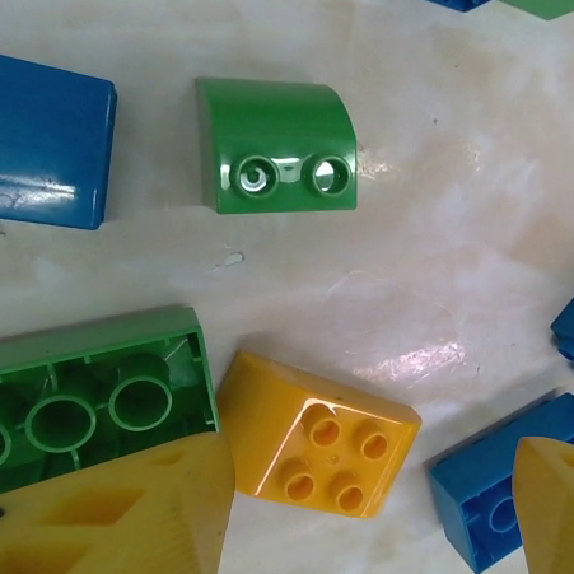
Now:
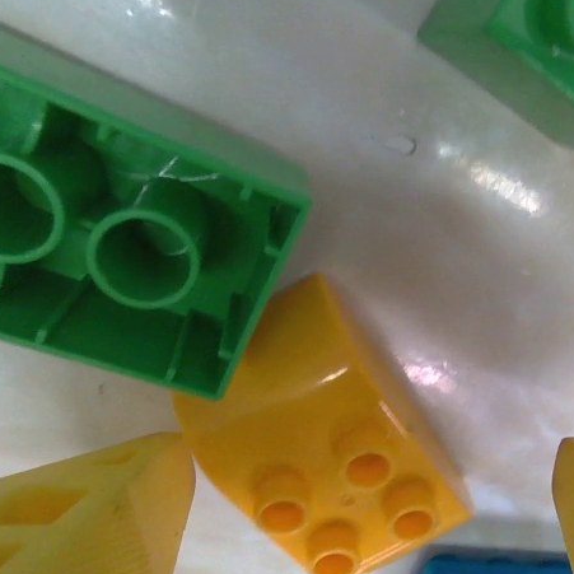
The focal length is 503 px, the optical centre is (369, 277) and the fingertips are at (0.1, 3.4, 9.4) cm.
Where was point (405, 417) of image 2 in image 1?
[335, 394]
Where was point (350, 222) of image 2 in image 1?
[237, 314]
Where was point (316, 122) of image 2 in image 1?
[183, 278]
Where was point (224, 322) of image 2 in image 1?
[202, 408]
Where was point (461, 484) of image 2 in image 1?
[406, 411]
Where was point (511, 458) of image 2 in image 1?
[431, 379]
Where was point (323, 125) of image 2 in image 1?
[188, 276]
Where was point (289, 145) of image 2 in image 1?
[179, 298]
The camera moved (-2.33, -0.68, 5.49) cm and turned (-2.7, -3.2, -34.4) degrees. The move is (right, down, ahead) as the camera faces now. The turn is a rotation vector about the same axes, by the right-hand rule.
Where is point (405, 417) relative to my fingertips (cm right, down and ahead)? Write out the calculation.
Same point in image 1: (335, 394)
Lens distortion: small
Without the rotation = (335, 394) rotated by (2.7, 3.2, 34.4) degrees = (309, 339)
Disparity in x = 309 - 405 = -96 px
Pixels from centre = 309 - 369 = -60 px
Depth = (focal length * move right - pixels from centre * move ahead) / disparity = (503 * (-2.33) - (-60) * 5.49) / (-96) = (-1171.99 - (-329.4)) / (-96) = -842.59 / (-96) = 8.8 cm
Right of the camera = (x - centre x) * depth / focal length = (405 - 369) * 8.8 / 503 = 0.6 cm
Down from the camera = (y - centre y) * depth / focal length = (417 - 277) * 8.8 / 503 = 2.4 cm
From the fingertips = (right, down, depth) - fingertips = (0.6, 2.4, 8.8) - (0.1, 3.4, 9.4) = (0.5, -1.0, -0.6) cm
If I closed now, would that point be between the fingertips? maybe
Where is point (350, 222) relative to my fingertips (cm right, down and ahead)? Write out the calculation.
Same point in image 1: (237, 314)
Lens distortion: small
Without the rotation = (237, 314) rotated by (2.7, 3.2, 34.4) degrees = (274, 219)
Disparity in x = 274 - 350 = -76 px
Pixels from centre = 274 - 369 = -95 px
Depth = (focal length * move right - pixels from centre * move ahead) / disparity = (503 * (-2.33) - (-95) * 5.49) / (-76) = (-1171.99 - (-521.55)) / (-76) = -650.44 / (-76) = 8.6 cm
Right of the camera = (x - centre x) * depth / focal length = (350 - 369) * 8.6 / 503 = -0.3 cm
Down from the camera = (y - centre y) * depth / focal length = (222 - 277) * 8.6 / 503 = -0.9 cm
From the fingertips = (right, down, depth) - fingertips = (-0.3, -0.9, 8.6) - (0.1, 3.4, 9.4) = (-0.4, -4.3, -0.8) cm
If I closed now, would that point be between the fingertips? no
